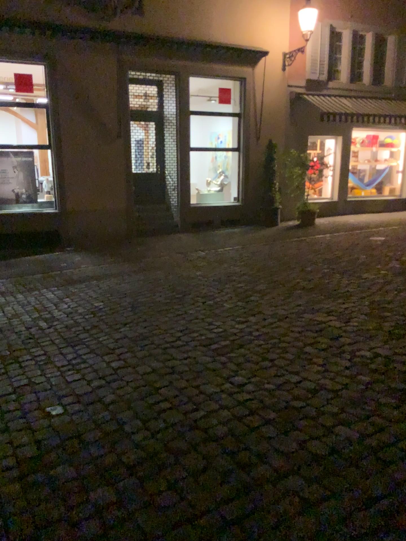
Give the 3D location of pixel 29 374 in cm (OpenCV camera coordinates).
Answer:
(-141, 89, 365)

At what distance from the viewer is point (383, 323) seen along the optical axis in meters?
4.35

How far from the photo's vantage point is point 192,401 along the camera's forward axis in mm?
3062

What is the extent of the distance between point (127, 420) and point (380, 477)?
1513 millimetres

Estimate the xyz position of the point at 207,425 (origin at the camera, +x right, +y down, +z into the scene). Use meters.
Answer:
(0.03, 0.99, 2.76)

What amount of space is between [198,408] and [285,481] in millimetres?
891

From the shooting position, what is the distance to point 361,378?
3240 millimetres

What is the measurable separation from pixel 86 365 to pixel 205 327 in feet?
4.24

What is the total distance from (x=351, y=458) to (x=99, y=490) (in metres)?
1.30

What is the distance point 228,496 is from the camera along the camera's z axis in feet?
6.96

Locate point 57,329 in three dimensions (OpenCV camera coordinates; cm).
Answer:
(-153, 69, 472)

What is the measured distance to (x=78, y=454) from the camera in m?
2.56

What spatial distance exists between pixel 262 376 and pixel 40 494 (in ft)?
5.70

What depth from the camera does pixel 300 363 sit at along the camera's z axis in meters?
3.57

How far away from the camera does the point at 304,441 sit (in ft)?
8.29

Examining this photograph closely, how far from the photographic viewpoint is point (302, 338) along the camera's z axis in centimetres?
412

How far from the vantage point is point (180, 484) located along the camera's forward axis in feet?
7.34
